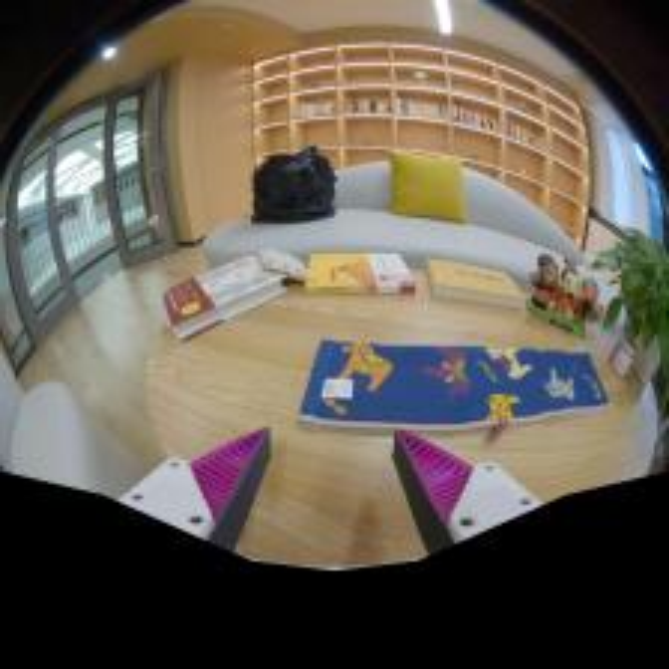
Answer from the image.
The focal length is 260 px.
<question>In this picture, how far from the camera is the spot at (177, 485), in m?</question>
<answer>0.075 metres</answer>
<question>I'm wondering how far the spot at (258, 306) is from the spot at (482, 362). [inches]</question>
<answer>14.6 inches</answer>
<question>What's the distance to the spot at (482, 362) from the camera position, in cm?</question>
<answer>31.6 centimetres</answer>
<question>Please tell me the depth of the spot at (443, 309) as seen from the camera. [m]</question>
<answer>0.429 metres</answer>
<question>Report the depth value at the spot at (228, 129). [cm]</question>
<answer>185.5 centimetres</answer>
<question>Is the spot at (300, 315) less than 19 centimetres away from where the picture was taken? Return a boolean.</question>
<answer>False</answer>
